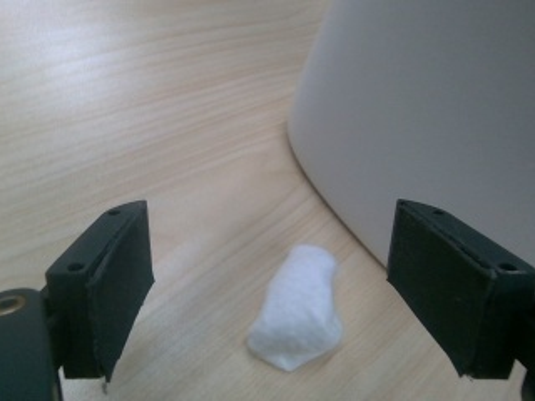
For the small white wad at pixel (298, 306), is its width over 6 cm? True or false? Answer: False
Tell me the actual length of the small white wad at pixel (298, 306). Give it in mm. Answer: Somewhere around 47 mm.
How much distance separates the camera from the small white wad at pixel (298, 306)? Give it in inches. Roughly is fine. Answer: Its depth is about 5 in.
